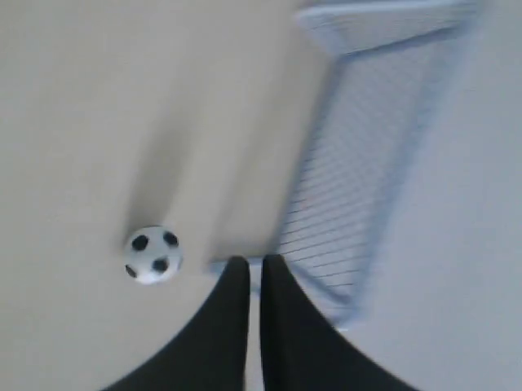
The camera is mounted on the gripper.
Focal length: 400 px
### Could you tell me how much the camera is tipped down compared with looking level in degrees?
approximately 37°

